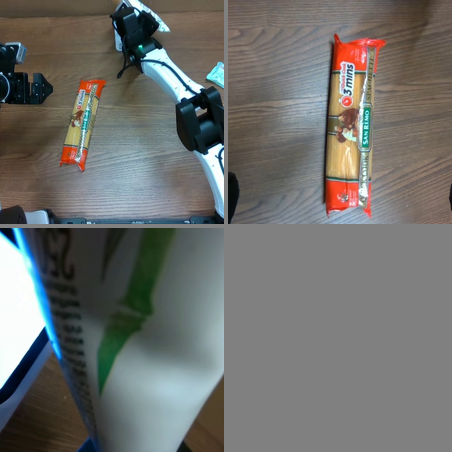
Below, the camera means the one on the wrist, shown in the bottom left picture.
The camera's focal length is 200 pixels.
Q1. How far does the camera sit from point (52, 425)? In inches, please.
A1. 7.7 inches

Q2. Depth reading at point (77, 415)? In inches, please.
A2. 8.6 inches

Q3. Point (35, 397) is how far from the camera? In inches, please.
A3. 7.5 inches

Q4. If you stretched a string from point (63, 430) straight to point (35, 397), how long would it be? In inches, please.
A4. 1.7 inches

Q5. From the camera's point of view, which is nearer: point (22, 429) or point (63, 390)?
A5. Point (22, 429)

